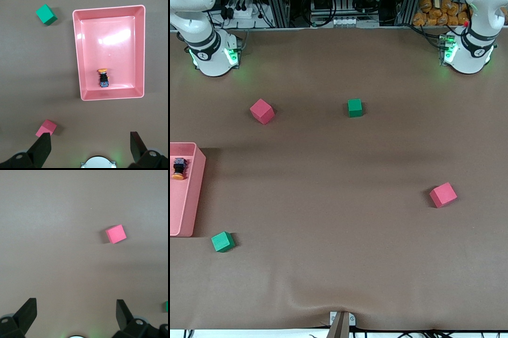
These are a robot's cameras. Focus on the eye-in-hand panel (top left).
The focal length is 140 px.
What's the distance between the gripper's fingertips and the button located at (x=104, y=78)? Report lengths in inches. 16.4 inches.
